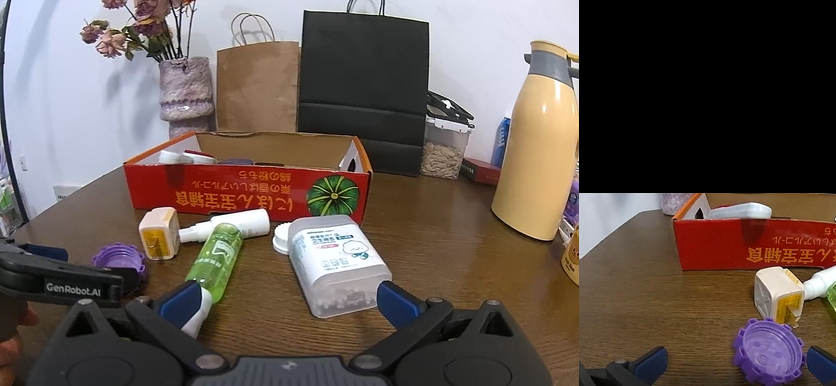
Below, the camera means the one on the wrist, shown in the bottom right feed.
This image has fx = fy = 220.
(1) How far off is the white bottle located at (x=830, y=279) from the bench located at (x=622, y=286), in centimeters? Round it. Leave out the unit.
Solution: 25
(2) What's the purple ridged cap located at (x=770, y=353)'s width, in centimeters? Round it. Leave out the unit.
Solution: 5
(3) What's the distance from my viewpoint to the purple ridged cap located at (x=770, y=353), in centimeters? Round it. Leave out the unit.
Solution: 15
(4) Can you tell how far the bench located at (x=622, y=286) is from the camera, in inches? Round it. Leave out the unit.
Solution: 10
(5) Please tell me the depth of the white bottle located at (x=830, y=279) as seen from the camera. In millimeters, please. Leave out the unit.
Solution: 217
